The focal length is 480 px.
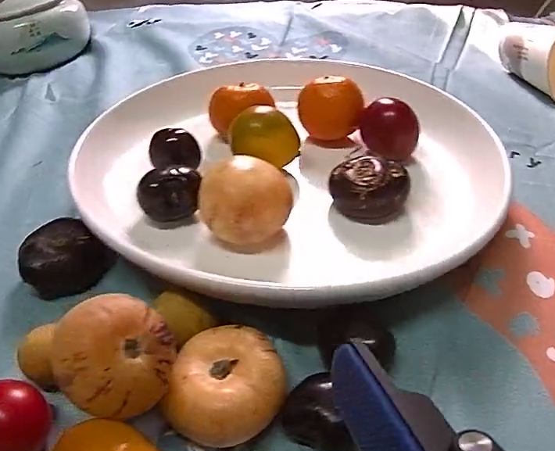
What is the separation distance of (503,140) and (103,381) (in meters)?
0.312

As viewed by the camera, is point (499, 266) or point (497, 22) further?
point (497, 22)

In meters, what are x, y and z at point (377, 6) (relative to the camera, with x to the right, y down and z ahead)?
(0.144, -0.282, 0.581)

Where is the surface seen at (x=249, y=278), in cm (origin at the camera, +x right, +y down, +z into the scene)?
(-1.2, 2.4, 22.0)

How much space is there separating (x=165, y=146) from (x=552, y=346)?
9.27 inches

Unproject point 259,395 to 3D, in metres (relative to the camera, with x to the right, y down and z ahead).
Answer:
(-0.004, 0.057, 0.155)

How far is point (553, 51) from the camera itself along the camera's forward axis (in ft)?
1.147

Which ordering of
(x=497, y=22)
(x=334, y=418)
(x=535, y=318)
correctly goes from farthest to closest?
(x=497, y=22) > (x=535, y=318) > (x=334, y=418)

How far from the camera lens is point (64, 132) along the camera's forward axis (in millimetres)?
361

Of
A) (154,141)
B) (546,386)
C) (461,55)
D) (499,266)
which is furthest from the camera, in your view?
(461,55)

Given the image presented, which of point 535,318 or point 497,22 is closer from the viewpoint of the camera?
point 535,318

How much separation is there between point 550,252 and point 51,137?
365 mm

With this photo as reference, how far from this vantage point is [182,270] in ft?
0.596

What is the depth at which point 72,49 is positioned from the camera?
50.8 centimetres

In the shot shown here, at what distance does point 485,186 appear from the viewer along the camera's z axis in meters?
0.251

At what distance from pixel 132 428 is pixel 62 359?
0.032m

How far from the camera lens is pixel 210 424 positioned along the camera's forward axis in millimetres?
149

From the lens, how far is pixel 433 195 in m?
0.271

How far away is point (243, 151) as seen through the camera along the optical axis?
0.273 m

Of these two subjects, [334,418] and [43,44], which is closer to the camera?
[334,418]

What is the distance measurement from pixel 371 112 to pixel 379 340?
0.517 ft

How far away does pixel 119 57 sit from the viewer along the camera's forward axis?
483 millimetres

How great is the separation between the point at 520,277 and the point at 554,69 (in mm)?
244
